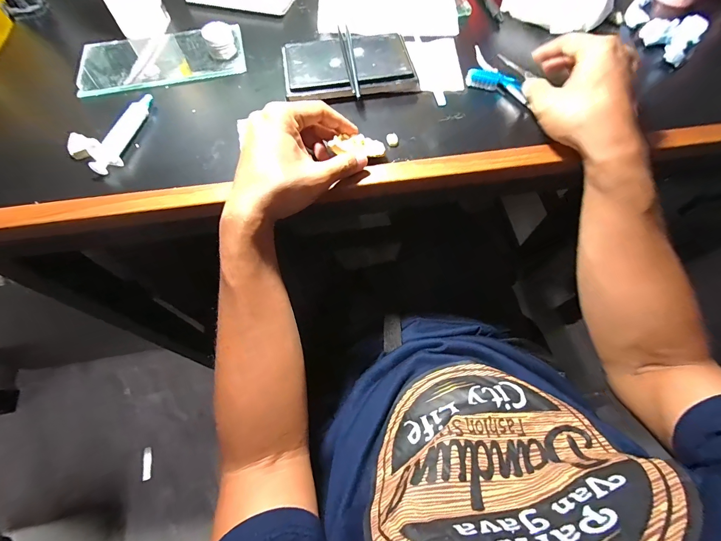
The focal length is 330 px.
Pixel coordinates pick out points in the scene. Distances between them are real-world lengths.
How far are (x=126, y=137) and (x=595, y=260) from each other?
0.51m

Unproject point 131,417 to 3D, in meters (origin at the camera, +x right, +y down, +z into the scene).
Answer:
(-0.682, 0.437, 0.970)

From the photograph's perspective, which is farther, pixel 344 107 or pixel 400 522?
pixel 344 107

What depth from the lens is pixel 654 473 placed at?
218 millimetres

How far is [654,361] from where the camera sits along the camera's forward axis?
0.32 m

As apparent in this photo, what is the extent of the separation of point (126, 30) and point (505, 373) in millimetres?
637

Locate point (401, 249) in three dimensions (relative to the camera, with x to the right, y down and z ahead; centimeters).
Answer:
(7.5, -3.8, 60.0)

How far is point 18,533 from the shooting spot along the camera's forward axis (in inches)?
23.91

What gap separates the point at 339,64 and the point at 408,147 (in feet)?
0.44

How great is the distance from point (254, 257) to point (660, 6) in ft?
2.21

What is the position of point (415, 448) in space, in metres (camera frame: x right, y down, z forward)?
(0.049, 0.161, 0.295)

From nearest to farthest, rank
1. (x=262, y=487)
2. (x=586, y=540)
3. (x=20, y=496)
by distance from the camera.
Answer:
(x=586, y=540) → (x=262, y=487) → (x=20, y=496)

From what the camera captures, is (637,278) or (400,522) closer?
(400,522)

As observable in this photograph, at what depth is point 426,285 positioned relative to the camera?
23.64 inches

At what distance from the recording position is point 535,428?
297 mm

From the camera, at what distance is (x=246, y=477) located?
269mm

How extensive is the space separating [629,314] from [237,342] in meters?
0.37

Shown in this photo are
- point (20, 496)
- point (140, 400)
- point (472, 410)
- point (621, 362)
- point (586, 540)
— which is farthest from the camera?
point (140, 400)

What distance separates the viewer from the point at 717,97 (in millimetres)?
570

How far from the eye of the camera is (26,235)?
0.32m

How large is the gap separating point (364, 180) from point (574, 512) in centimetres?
30.3

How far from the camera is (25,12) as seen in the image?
456 millimetres

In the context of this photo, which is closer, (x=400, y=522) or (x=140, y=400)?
(x=400, y=522)
